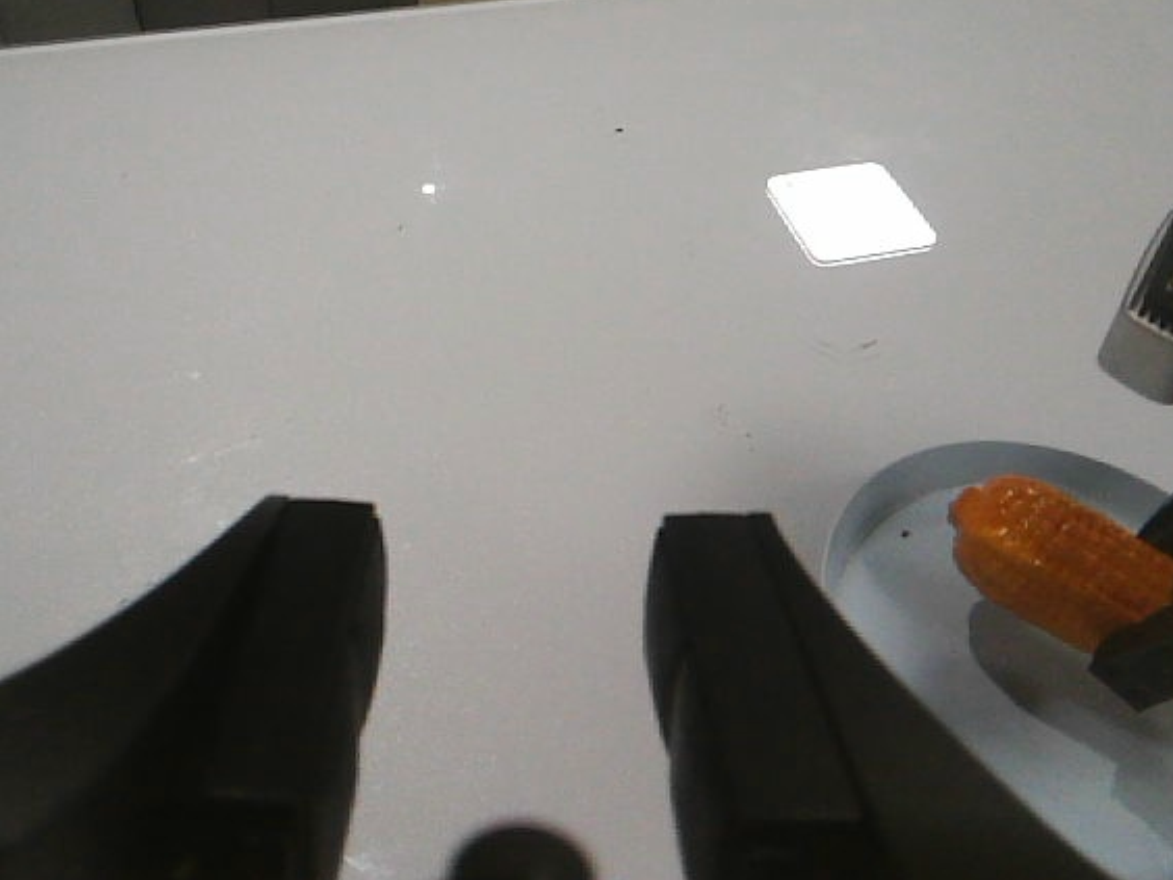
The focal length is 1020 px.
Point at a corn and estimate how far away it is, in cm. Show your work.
Location: (1051, 558)
Edge pixels: (1032, 621), (1094, 510)
Size in the image = √((1094 − 1032)² + (621 − 510)²) = 127 px
Actual size ≈ 4.7 cm
Depth = focal length × actual size ÷ size in the image = 1020 × 4.7 ÷ 127 = 37.7 cm
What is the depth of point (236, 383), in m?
0.497
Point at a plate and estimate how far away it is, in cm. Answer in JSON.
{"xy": [1101, 770], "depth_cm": 36.8}
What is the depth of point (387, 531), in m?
0.438
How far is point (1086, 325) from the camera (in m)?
0.536
